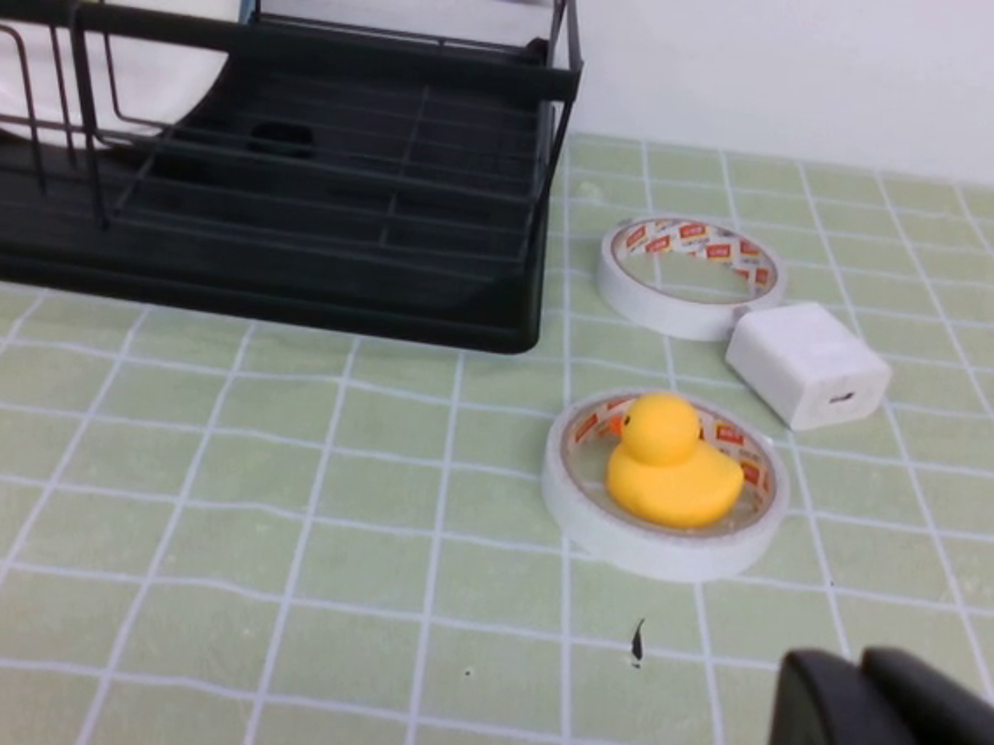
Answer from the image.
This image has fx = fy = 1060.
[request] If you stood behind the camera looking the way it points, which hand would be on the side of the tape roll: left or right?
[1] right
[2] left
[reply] [1]
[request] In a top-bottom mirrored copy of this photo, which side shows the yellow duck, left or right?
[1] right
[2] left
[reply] [1]
